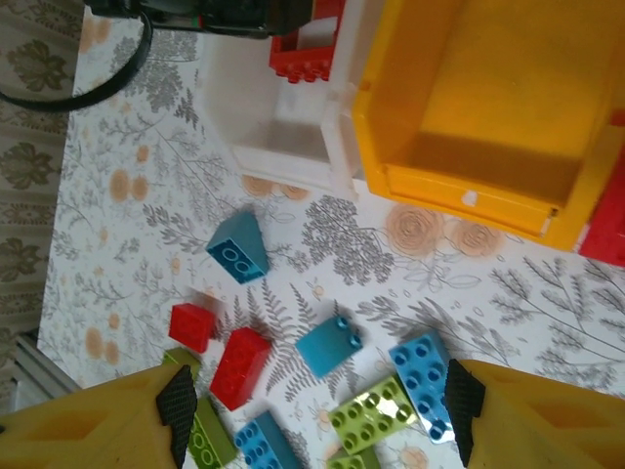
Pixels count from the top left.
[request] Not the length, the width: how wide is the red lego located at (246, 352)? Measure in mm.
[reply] roughly 35 millimeters
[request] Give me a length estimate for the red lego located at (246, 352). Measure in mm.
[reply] roughly 68 millimeters
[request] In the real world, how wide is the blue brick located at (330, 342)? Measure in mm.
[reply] roughly 41 millimeters
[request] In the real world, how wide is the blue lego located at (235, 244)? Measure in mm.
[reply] roughly 57 millimeters
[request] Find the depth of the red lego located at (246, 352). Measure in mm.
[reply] roughly 318 millimeters
